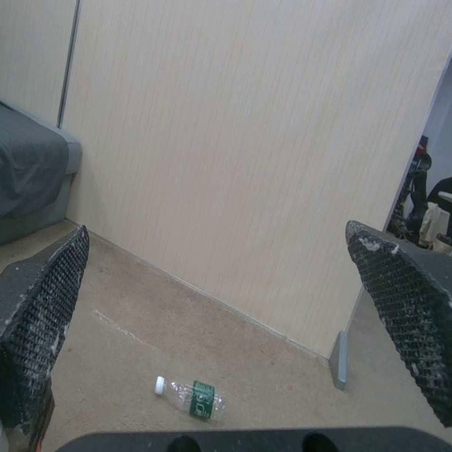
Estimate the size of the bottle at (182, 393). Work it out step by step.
Physical size ≈ 19.3 cm
Edge pixels: (156, 384), (224, 408)
Size in pixels = sqrt((224 - 156)^2 + (408 - 384)^2) = 72 px
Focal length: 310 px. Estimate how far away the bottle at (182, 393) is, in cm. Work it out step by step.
Depth = focal length * physical size / size in pixels = 310 * 19.3 / 72 = 83.1 cm
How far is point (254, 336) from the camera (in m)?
1.198
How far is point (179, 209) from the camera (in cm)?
128.6
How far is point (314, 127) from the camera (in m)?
1.094
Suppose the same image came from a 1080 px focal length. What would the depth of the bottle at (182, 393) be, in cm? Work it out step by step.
Depth = focal length * physical size / size in pixels = 1080 * 19.3 / 72 = 289.5 cm
